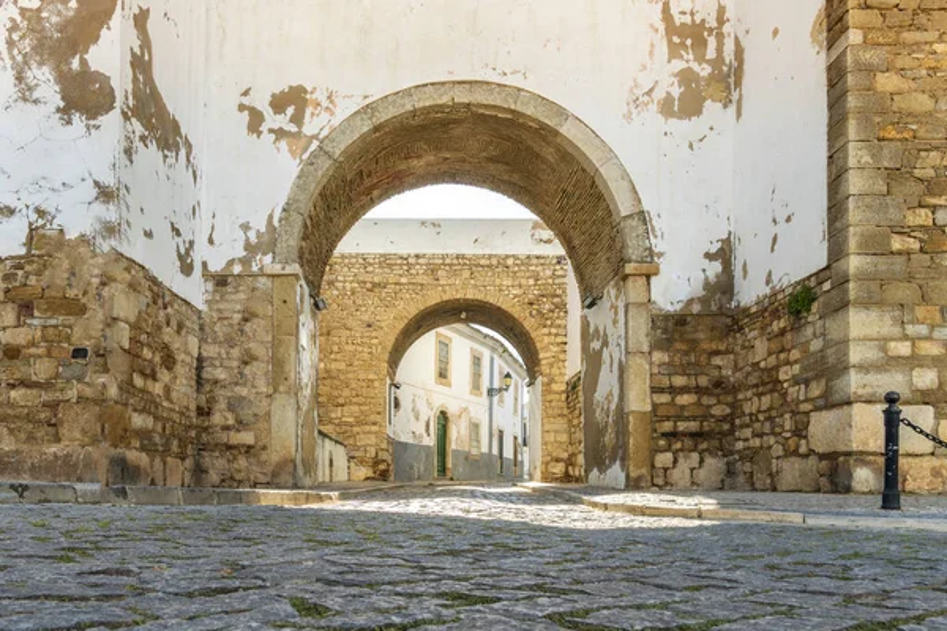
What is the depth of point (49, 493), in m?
5.71
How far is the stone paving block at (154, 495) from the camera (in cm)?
625.4
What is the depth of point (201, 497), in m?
6.62
